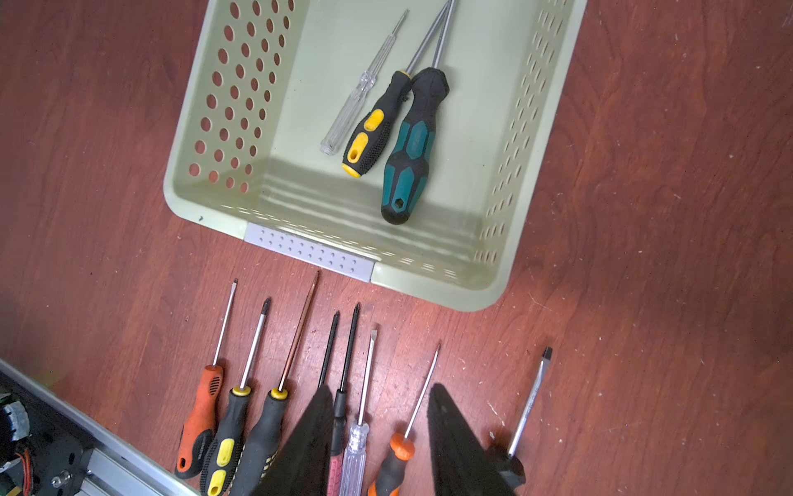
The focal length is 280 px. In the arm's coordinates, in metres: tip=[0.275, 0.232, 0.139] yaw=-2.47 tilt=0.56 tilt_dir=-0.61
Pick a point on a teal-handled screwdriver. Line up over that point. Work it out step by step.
Teal-handled screwdriver: pixel (406, 174)
Where the gripper would land: (417, 326)
Offset right in the image ≈ -0.005 m
Offset up in the image ≈ 0.105 m
Image right, in the arm's axes = (cos(yaw), sin(yaw)) = (cos(-2.47), sin(-2.47)) = (-0.783, -0.622)
Image up, in the arm's axes = (-sin(yaw), cos(yaw)) = (0.622, -0.783)
Move = offset right · image right + offset up · image up = -0.005 · (-0.783, -0.622) + 0.105 · (0.622, -0.783) = (0.069, -0.079) m
Goal = tip + move = (0.275, 0.232) + (0.069, -0.079) = (0.344, 0.153) m
Distance to move = √(0.069² + (-0.079)²) = 0.105 m
Already lined up (within 0.02 m)? 0.105 ≥ 0.02, so no
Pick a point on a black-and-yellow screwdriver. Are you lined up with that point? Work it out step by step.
Black-and-yellow screwdriver: pixel (373, 129)
Where the gripper would land: (417, 326)
Offset right in the image ≈ -0.031 m
Offset up in the image ≈ 0.141 m
Image right, in the arm's axes = (cos(yaw), sin(yaw)) = (cos(-2.47), sin(-2.47)) = (-0.783, -0.622)
Image up, in the arm's axes = (-sin(yaw), cos(yaw)) = (0.622, -0.783)
Move = offset right · image right + offset up · image up = -0.031 · (-0.783, -0.622) + 0.141 · (0.622, -0.783) = (0.112, -0.091) m
Goal = tip + move = (0.275, 0.232) + (0.112, -0.091) = (0.387, 0.141) m
Distance to move = √(0.112² + (-0.091)²) = 0.144 m
Lined up (within 0.02 m)? 0.144 ≥ 0.02, so no
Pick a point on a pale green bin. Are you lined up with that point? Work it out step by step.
Pale green bin: pixel (254, 183)
Where the gripper would land: (417, 326)
Offset right in the image ≈ -0.142 m
Offset up in the image ≈ 0.111 m
Image right, in the arm's axes = (cos(yaw), sin(yaw)) = (cos(-2.47), sin(-2.47)) = (-0.783, -0.622)
Image up, in the arm's axes = (-sin(yaw), cos(yaw)) = (0.622, -0.783)
Move = offset right · image right + offset up · image up = -0.142 · (-0.783, -0.622) + 0.111 · (0.622, -0.783) = (0.180, 0.001) m
Goal = tip + move = (0.275, 0.232) + (0.180, 0.001) = (0.455, 0.233) m
Distance to move = √(0.180² + 0.001²) = 0.180 m
Lined up (within 0.02 m)? 0.180 ≥ 0.02, so no
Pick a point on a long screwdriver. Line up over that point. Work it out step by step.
Long screwdriver: pixel (224, 450)
Where the gripper would land: (417, 326)
Offset right in the image ≈ -0.157 m
Offset up in the image ≈ -0.096 m
Image right, in the arm's axes = (cos(yaw), sin(yaw)) = (cos(-2.47), sin(-2.47)) = (-0.783, -0.622)
Image up, in the arm's axes = (-sin(yaw), cos(yaw)) = (0.622, -0.783)
Move = offset right · image right + offset up · image up = -0.157 · (-0.783, -0.622) + (-0.096) · (0.622, -0.783) = (0.063, 0.173) m
Goal = tip + move = (0.275, 0.232) + (0.063, 0.173) = (0.338, 0.405) m
Distance to move = √(0.063² + 0.173²) = 0.184 m
Already lined up (within 0.02 m)? 0.184 ≥ 0.02, so no
